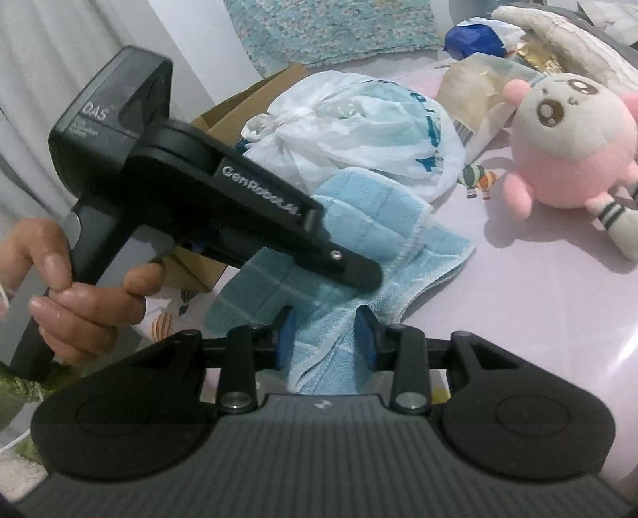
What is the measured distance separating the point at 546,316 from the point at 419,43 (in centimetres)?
183.1

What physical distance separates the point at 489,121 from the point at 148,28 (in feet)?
6.432

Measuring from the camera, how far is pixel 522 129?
14.4 centimetres

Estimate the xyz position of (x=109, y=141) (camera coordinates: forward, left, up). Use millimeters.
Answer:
(81, 75, 38)

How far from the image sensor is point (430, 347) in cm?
8.7

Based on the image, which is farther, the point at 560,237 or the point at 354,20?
the point at 354,20

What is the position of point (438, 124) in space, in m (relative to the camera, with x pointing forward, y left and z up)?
(0.223, -0.099, 0.104)

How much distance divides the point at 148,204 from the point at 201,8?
2.177m

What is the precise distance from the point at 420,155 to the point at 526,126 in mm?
83

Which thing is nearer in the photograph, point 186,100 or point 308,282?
point 308,282

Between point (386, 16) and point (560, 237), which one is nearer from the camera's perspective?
point (560, 237)

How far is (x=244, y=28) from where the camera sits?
164.3 cm

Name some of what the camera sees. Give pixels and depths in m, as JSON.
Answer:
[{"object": "bag", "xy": [359, 132], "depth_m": 0.206}, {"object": "cardboard box", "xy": [255, 96], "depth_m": 0.339}]

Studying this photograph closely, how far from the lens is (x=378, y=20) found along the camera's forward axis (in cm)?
135.4

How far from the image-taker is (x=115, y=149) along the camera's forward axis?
0.082 m

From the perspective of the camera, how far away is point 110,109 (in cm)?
8.2

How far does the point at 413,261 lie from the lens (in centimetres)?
16.8

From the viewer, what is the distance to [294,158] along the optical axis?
0.222 meters
